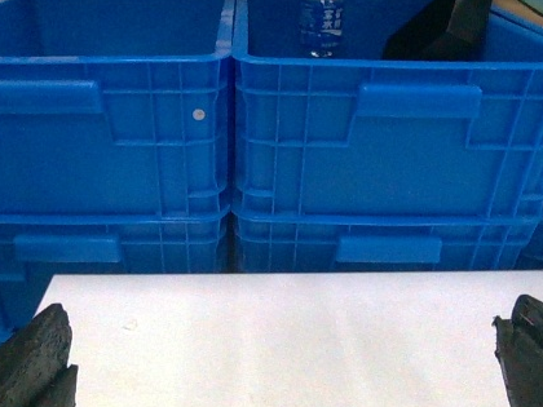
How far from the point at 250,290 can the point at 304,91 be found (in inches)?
7.49

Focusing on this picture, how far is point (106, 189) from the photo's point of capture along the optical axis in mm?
479

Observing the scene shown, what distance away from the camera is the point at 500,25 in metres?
0.613

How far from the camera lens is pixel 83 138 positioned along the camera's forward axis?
449mm

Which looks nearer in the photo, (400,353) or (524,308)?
(524,308)

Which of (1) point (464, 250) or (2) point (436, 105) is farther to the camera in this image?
(1) point (464, 250)

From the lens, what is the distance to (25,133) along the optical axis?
1.454ft

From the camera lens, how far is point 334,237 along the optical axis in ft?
1.724

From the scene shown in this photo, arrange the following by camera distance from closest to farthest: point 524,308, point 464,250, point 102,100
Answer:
point 524,308, point 102,100, point 464,250

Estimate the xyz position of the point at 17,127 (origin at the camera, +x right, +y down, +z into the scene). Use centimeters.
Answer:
(-22.0, -6.6, 44.0)

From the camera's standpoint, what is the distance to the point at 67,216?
489mm

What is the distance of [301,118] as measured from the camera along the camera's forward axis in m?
0.460

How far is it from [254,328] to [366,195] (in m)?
0.167

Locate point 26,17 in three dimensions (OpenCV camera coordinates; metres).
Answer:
(-0.346, -0.264, 0.720)

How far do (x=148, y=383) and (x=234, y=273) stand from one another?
191 mm

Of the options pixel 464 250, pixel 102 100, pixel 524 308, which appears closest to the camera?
pixel 524 308

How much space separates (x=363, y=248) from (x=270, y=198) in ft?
0.347

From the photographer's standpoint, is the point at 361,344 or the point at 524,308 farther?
the point at 361,344

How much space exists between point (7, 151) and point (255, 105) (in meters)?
0.224

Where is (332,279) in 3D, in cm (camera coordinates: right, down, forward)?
(5.9, 7.5, 51.3)

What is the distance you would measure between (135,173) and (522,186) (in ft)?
1.196

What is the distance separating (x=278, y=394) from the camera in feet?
1.281

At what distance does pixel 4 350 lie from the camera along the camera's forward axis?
82 millimetres
